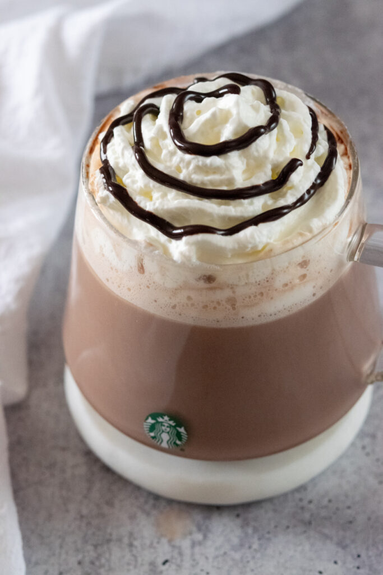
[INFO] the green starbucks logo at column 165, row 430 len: 14 mm.
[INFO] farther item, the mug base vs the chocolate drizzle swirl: The mug base.
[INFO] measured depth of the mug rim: 292 mm.
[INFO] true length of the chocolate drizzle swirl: 67 mm.
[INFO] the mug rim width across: 78 mm.
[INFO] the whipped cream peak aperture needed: 71 mm.
